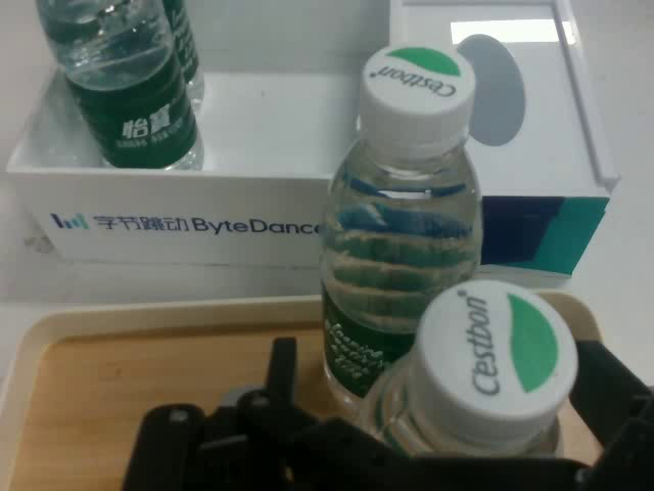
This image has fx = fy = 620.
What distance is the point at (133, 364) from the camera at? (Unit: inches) 13.0
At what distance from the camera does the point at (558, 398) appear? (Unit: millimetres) 132
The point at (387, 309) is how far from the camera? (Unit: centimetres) 22.7
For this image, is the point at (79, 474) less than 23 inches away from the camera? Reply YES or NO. YES.
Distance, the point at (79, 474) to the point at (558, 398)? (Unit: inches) 9.8
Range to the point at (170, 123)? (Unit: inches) 13.9
